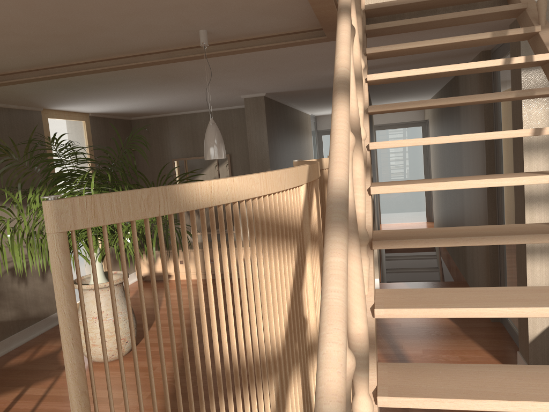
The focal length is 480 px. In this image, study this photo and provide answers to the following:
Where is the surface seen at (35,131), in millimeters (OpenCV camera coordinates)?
(-2610, -817, 5195)

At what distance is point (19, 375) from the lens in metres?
4.04

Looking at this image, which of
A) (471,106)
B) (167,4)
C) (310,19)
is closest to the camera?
(167,4)

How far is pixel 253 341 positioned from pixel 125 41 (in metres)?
2.57

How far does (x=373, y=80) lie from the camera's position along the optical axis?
2.40m

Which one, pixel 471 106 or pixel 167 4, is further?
pixel 471 106

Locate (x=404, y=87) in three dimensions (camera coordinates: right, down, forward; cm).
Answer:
(170, -155, 622)

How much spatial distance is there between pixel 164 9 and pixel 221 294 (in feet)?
6.58

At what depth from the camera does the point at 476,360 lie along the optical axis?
3611mm

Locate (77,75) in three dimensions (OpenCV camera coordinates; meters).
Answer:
(-1.51, -1.00, 3.64)

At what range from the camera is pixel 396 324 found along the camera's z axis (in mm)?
4462

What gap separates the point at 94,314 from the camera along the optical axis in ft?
13.2

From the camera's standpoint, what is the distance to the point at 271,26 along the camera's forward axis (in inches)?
118

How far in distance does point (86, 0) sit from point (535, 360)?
11.3 feet

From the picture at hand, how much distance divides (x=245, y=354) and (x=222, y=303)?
3302 mm

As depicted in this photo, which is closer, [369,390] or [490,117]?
[369,390]

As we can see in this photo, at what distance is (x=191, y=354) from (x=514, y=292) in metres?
3.23

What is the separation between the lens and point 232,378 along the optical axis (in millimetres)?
3652

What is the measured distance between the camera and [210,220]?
94cm

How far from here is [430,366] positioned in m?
1.42

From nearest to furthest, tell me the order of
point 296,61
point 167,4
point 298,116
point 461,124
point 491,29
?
point 167,4, point 491,29, point 296,61, point 461,124, point 298,116

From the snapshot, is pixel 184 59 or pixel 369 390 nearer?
pixel 369 390

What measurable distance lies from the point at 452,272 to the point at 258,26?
16.8 feet
